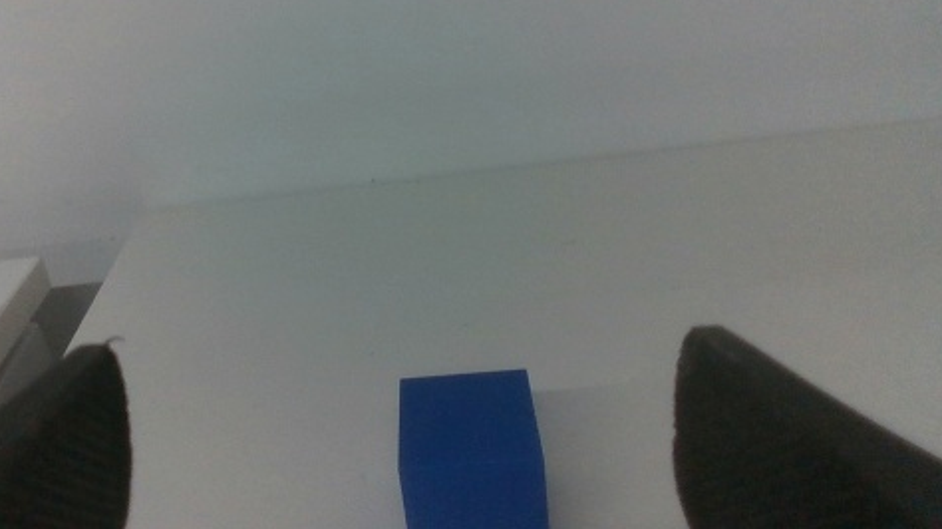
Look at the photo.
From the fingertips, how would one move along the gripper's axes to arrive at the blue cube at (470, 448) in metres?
0.030 m right / 0.137 m down / 0.158 m forward
